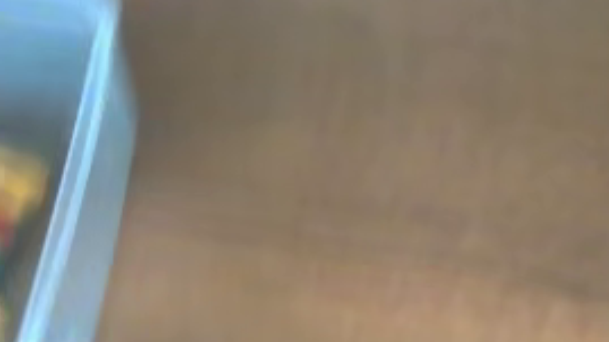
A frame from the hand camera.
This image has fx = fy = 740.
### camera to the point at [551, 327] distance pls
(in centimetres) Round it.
37 centimetres or so.

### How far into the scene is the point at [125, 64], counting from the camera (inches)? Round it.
18 inches, roughly.

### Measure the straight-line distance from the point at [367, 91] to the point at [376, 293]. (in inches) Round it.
I'd say 5 inches.

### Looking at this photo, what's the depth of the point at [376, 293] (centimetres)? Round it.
Somewhere near 38 centimetres.

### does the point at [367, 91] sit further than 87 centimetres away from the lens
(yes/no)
no

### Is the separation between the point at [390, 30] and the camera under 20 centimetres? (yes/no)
no

